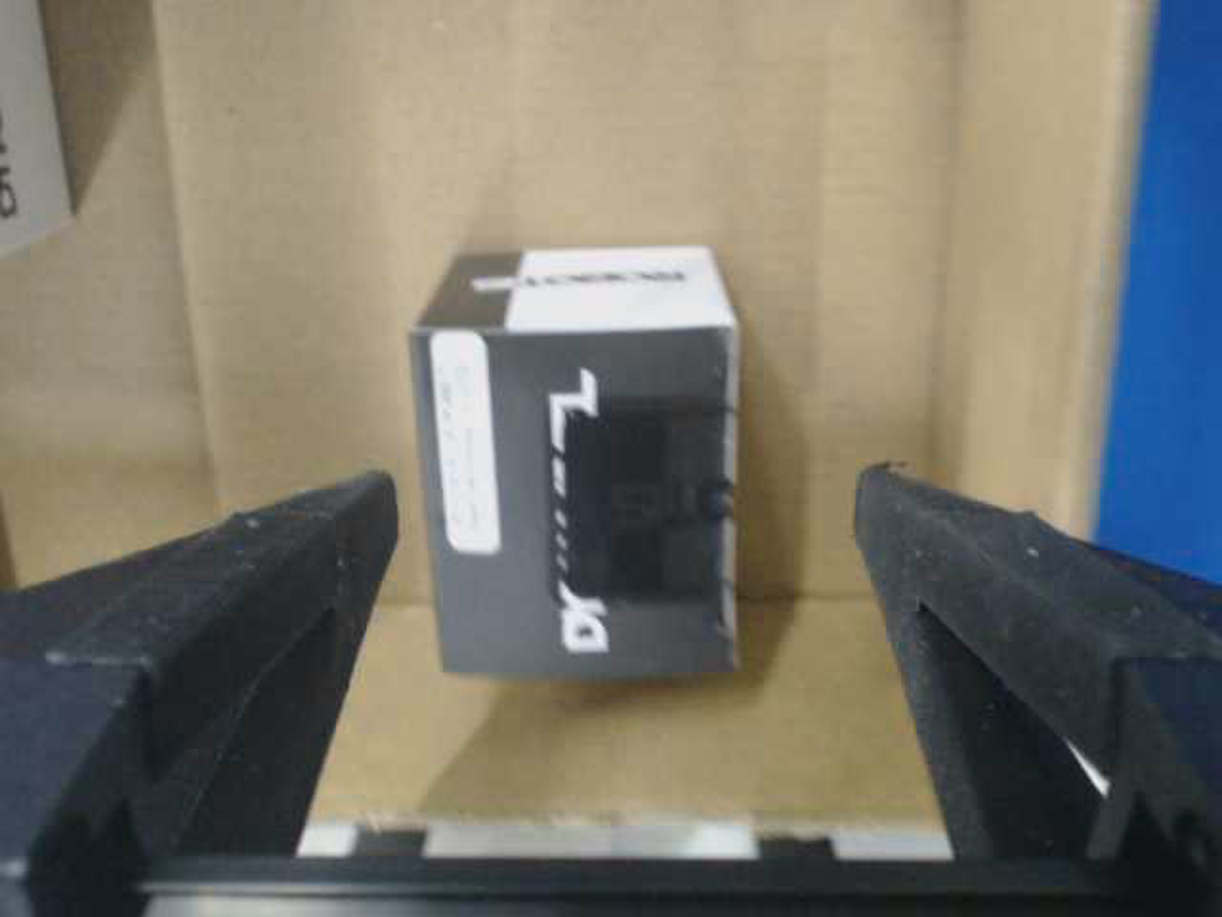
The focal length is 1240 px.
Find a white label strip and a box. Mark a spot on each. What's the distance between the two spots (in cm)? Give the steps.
White label strip: at (461, 352), depth ≈ 17.9 cm
Box: at (579, 367), depth ≈ 17.9 cm
Offset across the image ≈ 1.7 cm
Depth offset = 17.9 - 17.9 = 0.0 cm
Straight-line distance = sqrt(offset across the image^2 + depth offset^2) = sqrt(1.7^2 + 0.0^2) = 1.7 cm
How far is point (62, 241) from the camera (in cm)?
22.5
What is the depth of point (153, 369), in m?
0.235
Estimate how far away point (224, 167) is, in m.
0.220
